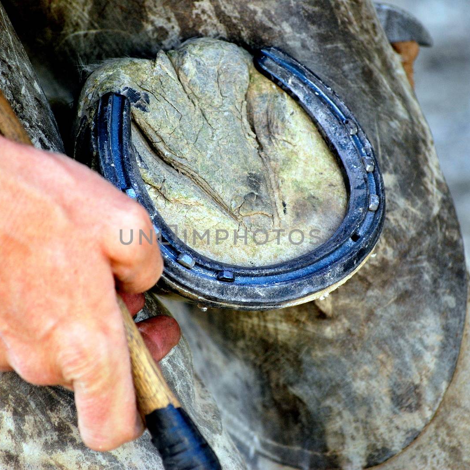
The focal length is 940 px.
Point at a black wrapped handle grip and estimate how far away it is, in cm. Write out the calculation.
Location: (180, 440)
Endpoints: (152, 411), (208, 469)
Apparent size = √((208 - 152)² + (469 - 411)²) = 81 px
Real size ≈ 3.3 cm
Depth = focal length × real size / apparent size = 940 × 3.3 / 81 = 38.3 cm
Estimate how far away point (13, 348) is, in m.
0.37
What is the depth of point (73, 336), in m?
0.36
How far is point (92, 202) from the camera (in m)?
0.36
